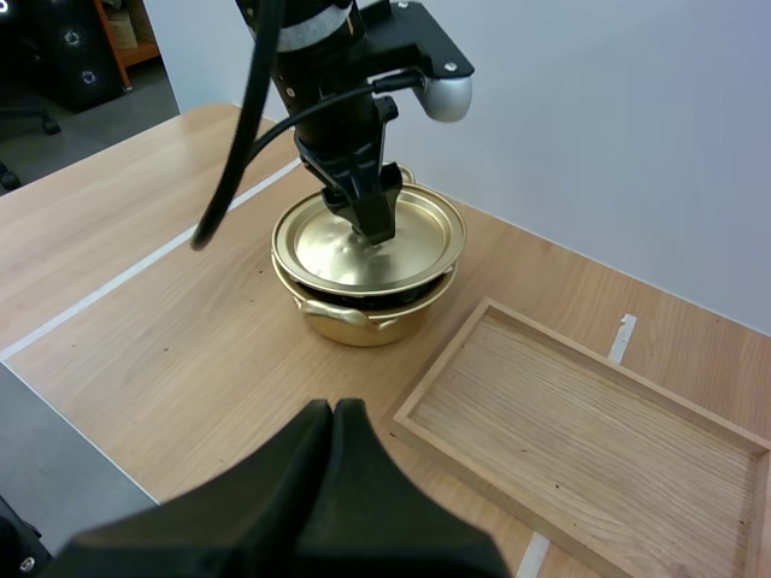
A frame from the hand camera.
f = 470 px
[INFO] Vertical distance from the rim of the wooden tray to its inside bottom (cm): 1.5
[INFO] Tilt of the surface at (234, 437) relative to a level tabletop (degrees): 0
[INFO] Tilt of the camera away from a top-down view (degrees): 43
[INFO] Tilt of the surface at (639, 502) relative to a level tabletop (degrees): 1
